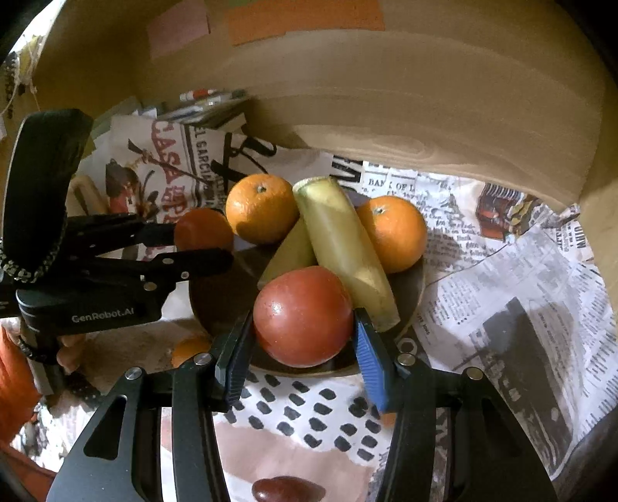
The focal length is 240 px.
Checking the wooden shelf wall seen at (386,116) against point (482,267), the one with less depth is point (482,267).
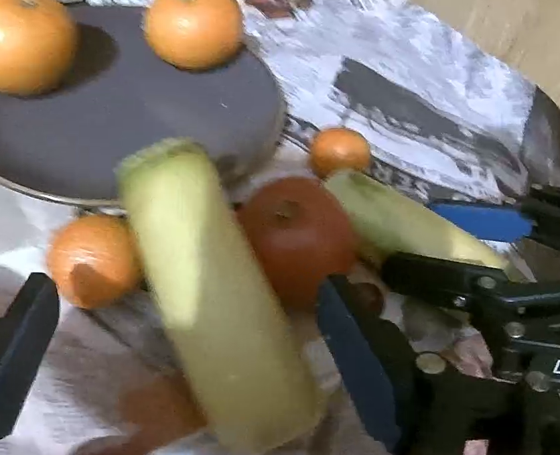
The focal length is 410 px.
Checking the dark round plate seen at (113,128) against the big tomato seen at (297,238), the one with less depth is the big tomato.
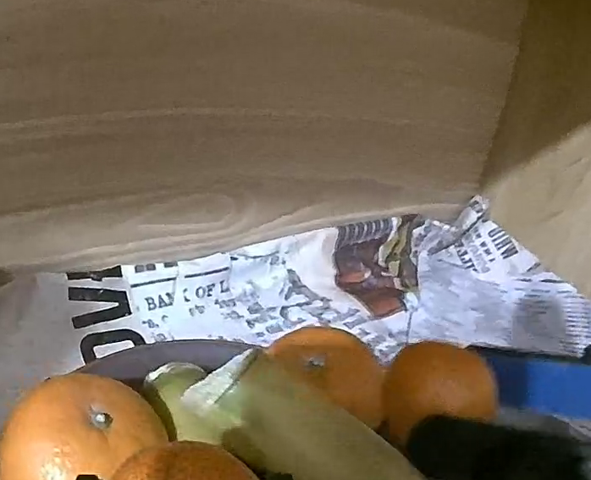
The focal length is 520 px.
Checking point (392,255) against the large orange seen at (76,449), the one with less depth is the large orange seen at (76,449).
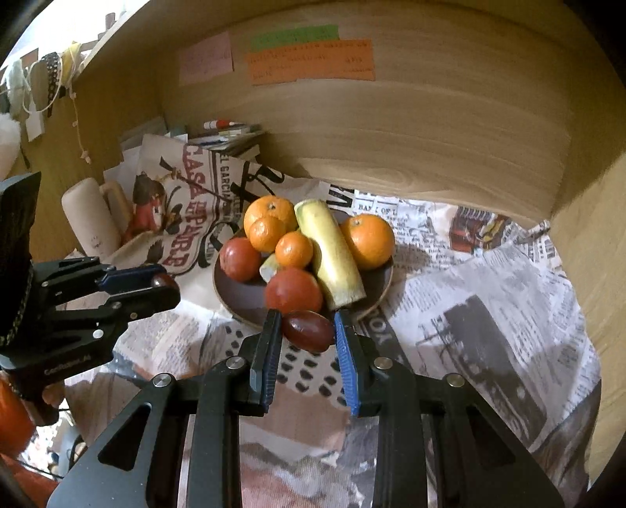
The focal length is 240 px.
Checking the plate seen at (376,289) against point (283,63), the one with less depth is the plate seen at (376,289).
